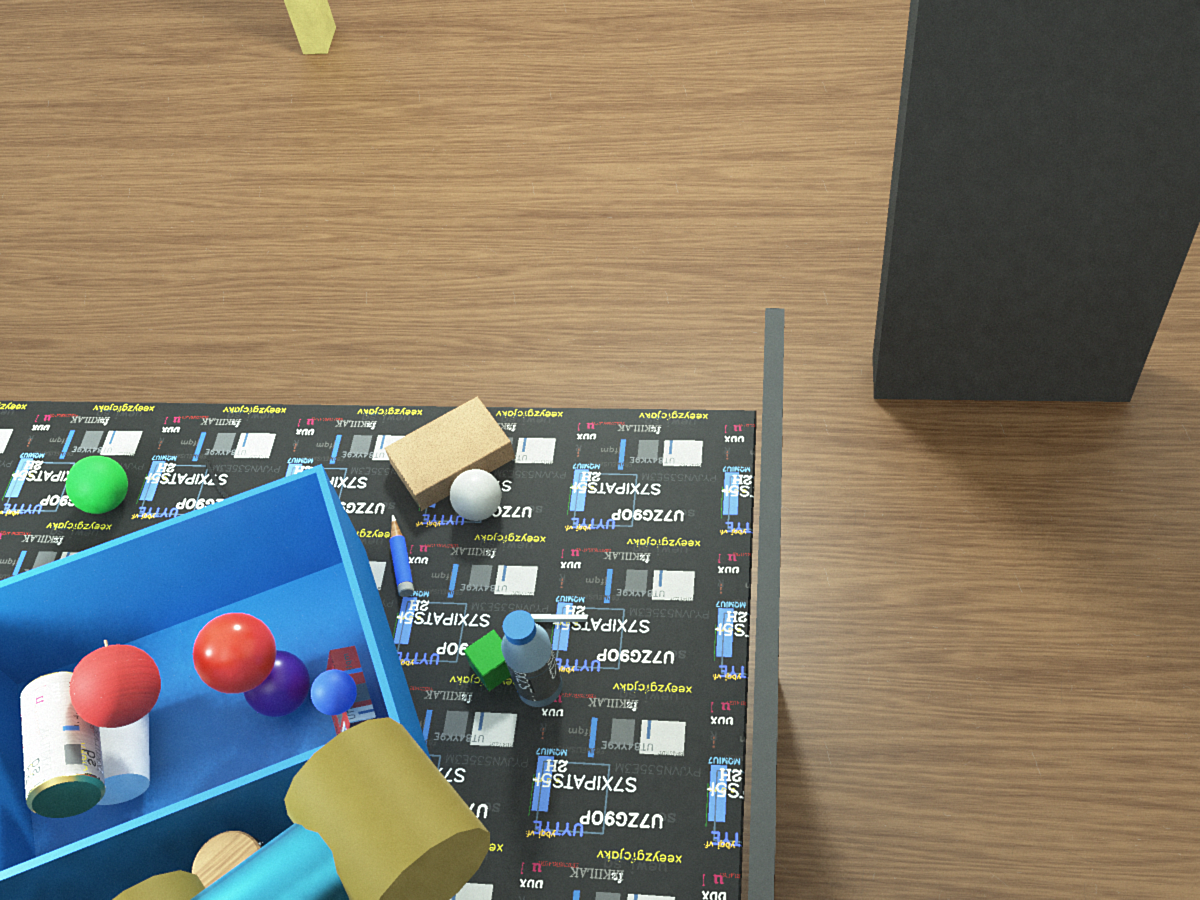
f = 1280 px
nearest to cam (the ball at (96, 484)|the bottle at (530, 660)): bottle
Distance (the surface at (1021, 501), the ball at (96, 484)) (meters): 1.52
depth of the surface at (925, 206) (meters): 1.96
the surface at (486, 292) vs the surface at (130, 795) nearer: surface at (130, 795)
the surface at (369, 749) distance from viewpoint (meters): 0.90
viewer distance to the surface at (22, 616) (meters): 1.28
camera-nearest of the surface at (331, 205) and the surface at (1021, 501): surface at (1021, 501)
